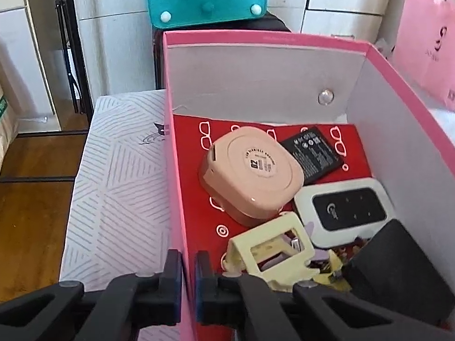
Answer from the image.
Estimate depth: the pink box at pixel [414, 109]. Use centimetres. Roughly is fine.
About 24cm from the camera.
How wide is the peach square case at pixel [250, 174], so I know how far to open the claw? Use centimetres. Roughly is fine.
7cm, roughly.
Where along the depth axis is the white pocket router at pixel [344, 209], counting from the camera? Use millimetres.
275mm from the camera.
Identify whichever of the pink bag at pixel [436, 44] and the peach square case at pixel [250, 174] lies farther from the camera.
The pink bag is further.
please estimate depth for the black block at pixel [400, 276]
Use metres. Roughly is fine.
Somewhere near 0.20m.
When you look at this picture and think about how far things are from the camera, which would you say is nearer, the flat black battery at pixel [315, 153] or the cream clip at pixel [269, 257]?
The cream clip is closer.
